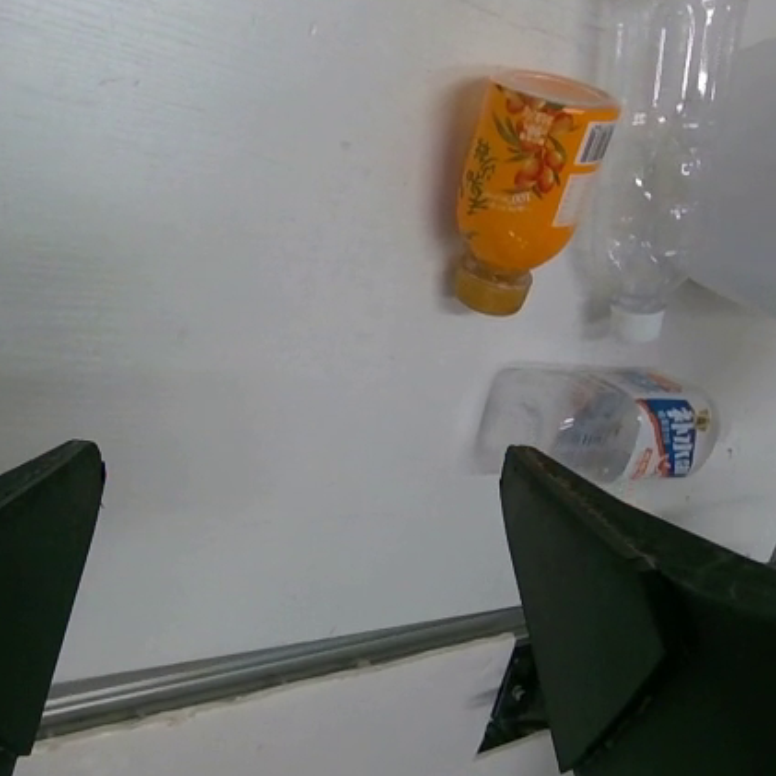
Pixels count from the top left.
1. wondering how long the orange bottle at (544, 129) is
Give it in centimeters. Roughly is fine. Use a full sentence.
Measured end to end, the orange bottle at (544, 129) is approximately 12 centimeters.
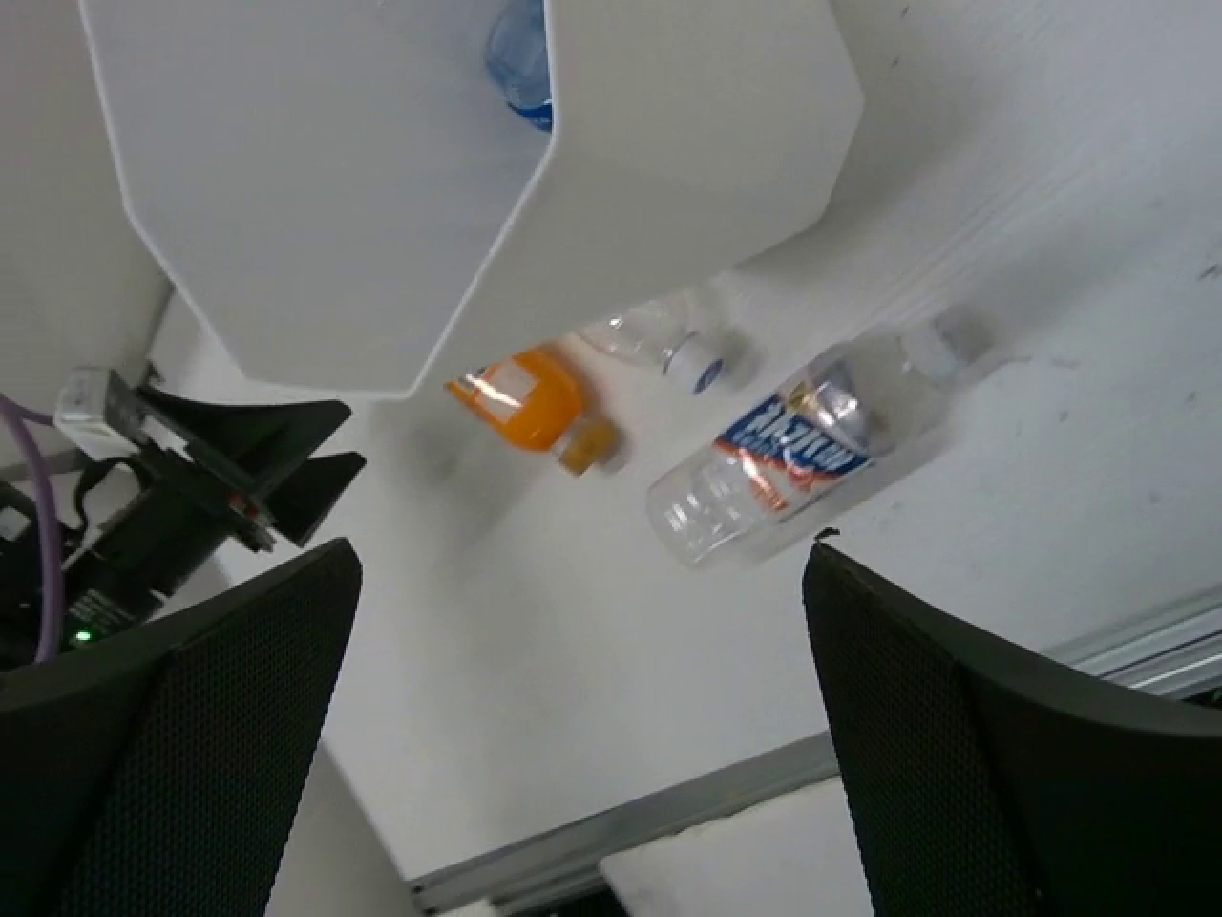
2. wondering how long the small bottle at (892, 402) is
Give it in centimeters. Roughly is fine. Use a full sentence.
Measured end to end, the small bottle at (892, 402) is approximately 21 centimeters.
